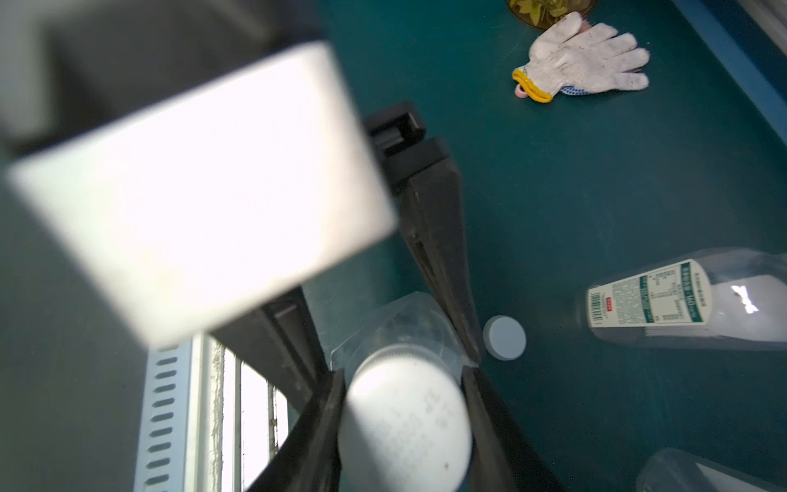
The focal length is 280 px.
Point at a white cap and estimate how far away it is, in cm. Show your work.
Pixel: (406, 436)
Opposite edges: (342, 417), (468, 417)
Size in pixels = 468 - 342 = 126 px
Real size ≈ 3.6 cm
Depth = focal length · real size / size in pixels = 280 · 3.6 / 126 = 8.0 cm
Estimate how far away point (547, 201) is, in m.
0.349
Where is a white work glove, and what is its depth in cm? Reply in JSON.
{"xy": [586, 62], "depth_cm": 40.2}
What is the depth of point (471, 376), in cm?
8.7
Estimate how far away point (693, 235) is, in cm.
34.3
